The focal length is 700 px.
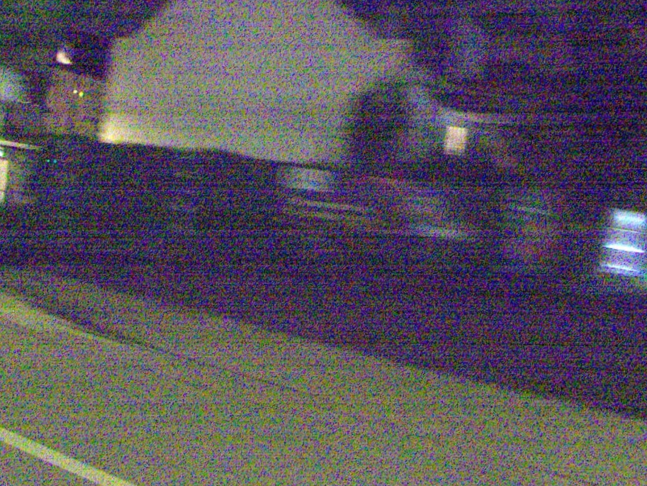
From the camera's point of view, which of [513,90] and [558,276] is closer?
[558,276]

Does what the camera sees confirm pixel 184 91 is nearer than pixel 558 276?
No

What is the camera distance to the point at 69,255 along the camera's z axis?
11573 millimetres

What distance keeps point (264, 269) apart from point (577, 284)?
7.66 m

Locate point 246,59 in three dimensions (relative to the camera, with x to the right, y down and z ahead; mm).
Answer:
(-2266, -5133, 20054)

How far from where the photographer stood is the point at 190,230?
12.7m

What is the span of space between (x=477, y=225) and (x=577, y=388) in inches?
309

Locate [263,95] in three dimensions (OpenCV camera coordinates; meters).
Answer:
(-1.72, -4.05, 19.77)

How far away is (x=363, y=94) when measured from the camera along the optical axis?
1824cm

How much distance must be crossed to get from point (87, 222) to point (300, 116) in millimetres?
8232

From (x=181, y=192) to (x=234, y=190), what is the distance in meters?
0.97

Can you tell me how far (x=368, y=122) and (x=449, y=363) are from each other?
11876 mm

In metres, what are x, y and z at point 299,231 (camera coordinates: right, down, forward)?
(-0.46, -0.21, 12.84)

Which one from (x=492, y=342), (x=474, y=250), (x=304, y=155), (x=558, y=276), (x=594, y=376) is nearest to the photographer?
(x=594, y=376)

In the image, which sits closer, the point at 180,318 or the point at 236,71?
the point at 180,318

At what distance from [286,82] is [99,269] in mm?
10718

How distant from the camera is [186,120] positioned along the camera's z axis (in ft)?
69.1

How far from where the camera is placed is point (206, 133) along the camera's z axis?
20730 millimetres

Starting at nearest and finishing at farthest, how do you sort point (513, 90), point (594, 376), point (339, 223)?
point (594, 376), point (339, 223), point (513, 90)

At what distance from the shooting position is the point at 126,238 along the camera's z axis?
12697 millimetres

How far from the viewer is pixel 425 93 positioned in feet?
65.9

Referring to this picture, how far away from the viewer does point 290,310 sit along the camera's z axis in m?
8.80

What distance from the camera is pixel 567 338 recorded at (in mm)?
9161
